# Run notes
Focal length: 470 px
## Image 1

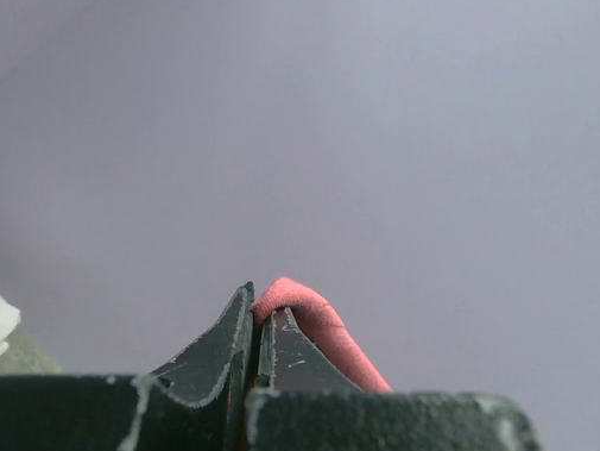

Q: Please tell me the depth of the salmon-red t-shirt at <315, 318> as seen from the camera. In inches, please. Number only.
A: 5.1
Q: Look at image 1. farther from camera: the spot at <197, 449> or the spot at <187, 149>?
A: spot at <187, 149>
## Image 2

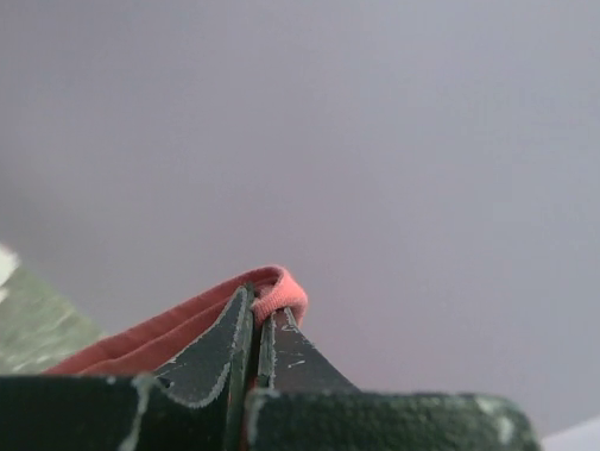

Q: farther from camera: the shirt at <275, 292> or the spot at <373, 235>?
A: spot at <373, 235>
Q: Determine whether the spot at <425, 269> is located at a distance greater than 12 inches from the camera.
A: yes
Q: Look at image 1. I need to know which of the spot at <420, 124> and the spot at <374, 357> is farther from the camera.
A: spot at <374, 357>
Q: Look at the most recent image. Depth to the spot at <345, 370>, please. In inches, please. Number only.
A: 33.3
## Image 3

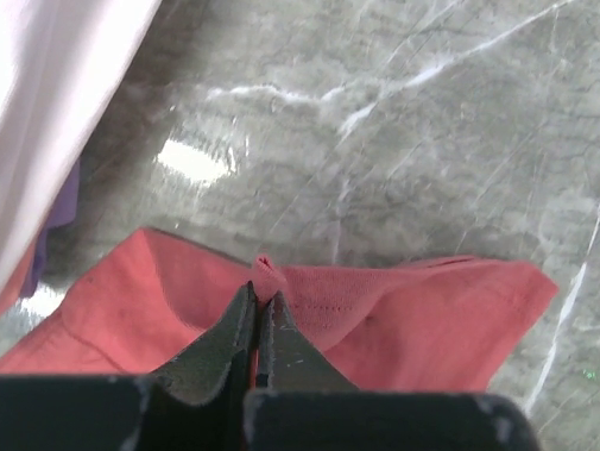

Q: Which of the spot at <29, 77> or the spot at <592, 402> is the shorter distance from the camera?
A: spot at <29, 77>
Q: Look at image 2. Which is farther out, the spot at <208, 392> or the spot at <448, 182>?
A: spot at <448, 182>
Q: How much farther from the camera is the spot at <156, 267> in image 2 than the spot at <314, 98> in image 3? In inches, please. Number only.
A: 20.3
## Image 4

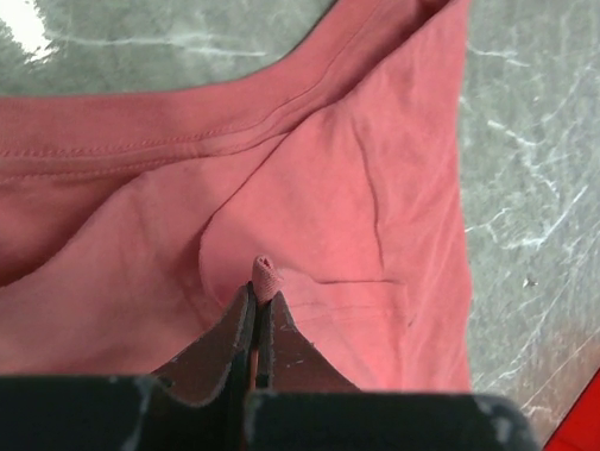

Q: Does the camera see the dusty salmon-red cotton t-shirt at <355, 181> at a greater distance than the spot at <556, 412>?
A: no
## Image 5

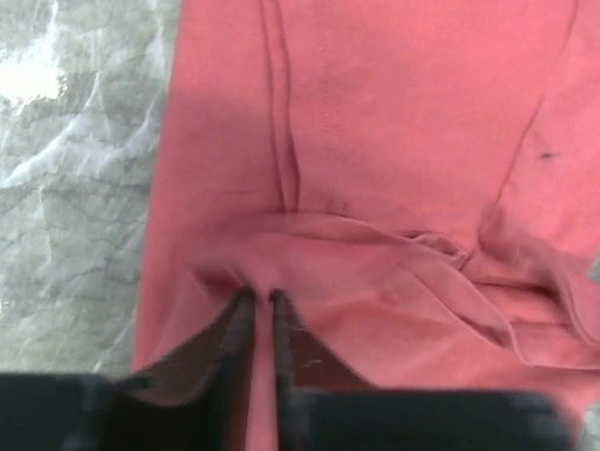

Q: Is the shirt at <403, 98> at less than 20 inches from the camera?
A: yes
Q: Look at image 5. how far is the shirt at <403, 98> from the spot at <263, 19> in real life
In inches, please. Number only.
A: 2.7
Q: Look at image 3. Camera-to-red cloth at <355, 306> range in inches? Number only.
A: 8.0
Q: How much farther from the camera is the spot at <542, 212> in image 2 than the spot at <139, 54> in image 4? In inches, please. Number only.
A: 20.9
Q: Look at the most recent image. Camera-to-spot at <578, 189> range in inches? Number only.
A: 10.1
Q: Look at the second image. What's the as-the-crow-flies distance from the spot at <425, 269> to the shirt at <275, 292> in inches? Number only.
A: 25.4
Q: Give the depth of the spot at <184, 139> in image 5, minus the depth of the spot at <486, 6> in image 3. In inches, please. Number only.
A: -2.0
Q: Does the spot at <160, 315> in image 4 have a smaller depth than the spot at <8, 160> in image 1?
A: yes
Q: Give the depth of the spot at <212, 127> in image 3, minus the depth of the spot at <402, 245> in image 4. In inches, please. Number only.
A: -2.3
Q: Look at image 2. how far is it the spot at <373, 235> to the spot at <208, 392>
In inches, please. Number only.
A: 25.8
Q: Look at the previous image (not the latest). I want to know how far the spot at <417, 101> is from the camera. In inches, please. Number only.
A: 9.5
